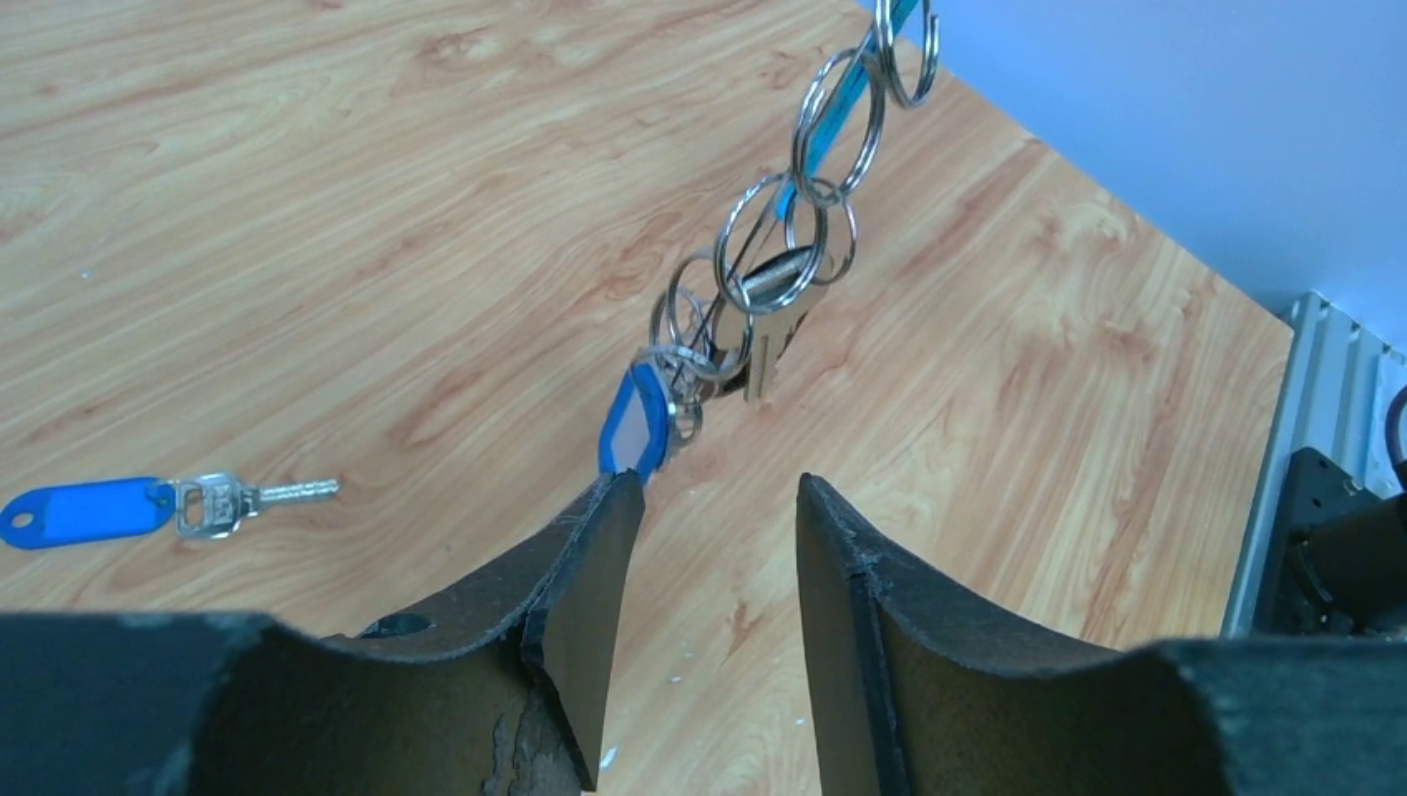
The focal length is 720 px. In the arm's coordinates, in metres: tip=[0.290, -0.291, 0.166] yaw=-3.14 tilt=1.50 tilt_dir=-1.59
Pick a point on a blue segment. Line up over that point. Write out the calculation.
Blue segment: at (110, 509)
Spot straight below the gripper: (599, 676)
Gap right in the picture ≈ -0.178 m
Gap up in the picture ≈ 0.040 m
Picture right, in the arm's axes = (cos(yaw), sin(yaw)) = (cos(-3.14), sin(-3.14)) = (-1.000, -0.002)
Picture up, in the arm's axes = (-sin(yaw), cos(yaw)) = (0.002, -1.000)
Move = gap right × picture right + gap up × picture up = -0.178 × (-1.000, -0.002) + 0.040 × (0.002, -1.000) = (0.178, -0.040) m
Target = tip + move = (0.290, -0.291) + (0.178, -0.040) = (0.468, -0.331) m
Distance to move = √(0.178² + (-0.040)²) = 0.182 m
Already lined up (within 0.02 m)? 0.182 ≥ 0.02, so no
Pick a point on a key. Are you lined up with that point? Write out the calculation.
Key: at (231, 501)
Spot straight below the gripper: (599, 676)
Gap right in the picture ≈ -0.143 m
Gap up in the picture ≈ 0.049 m
Picture right, in the arm's axes = (cos(yaw), sin(yaw)) = (cos(-3.14), sin(-3.14)) = (-1.000, -0.002)
Picture up, in the arm's axes = (-sin(yaw), cos(yaw)) = (0.002, -1.000)
Move = gap right × picture right + gap up × picture up = -0.143 × (-1.000, -0.002) + 0.049 × (0.002, -1.000) = (0.143, -0.049) m
Target = tip + move = (0.290, -0.291) + (0.143, -0.049) = (0.433, -0.340) m
Distance to move = √(0.143² + (-0.049)²) = 0.151 m
Lined up (within 0.02 m)? 0.151 ≥ 0.02, so no
